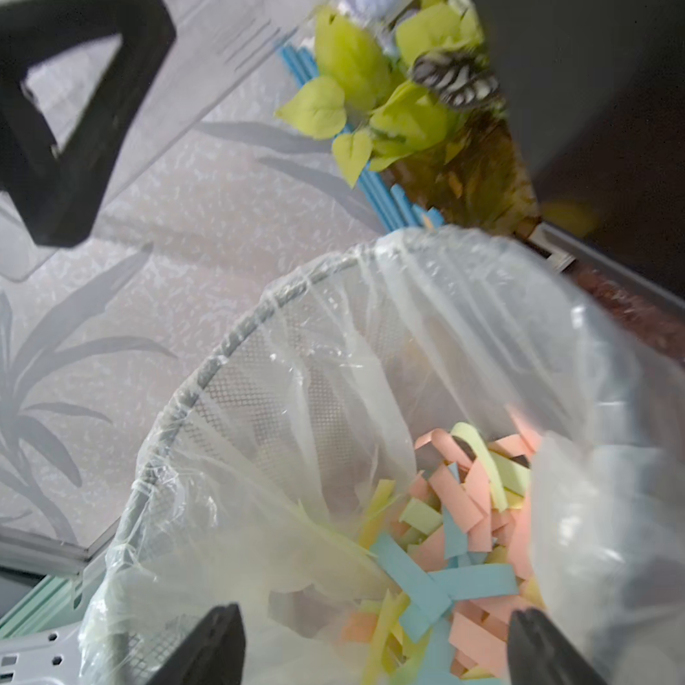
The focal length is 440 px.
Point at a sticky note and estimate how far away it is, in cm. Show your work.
Position in the image: (483, 581)
Endpoints: (439, 586), (515, 577)
Size in the image = sqrt((515 - 439)^2 + (586 - 577)^2) = 77 px
True size: about 5.2 cm
Distance = focal length * true size / size in the image = 440 * 5.2 / 77 = 29.7 cm
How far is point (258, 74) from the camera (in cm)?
45.0
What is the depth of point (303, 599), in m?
0.28
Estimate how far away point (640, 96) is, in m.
0.16
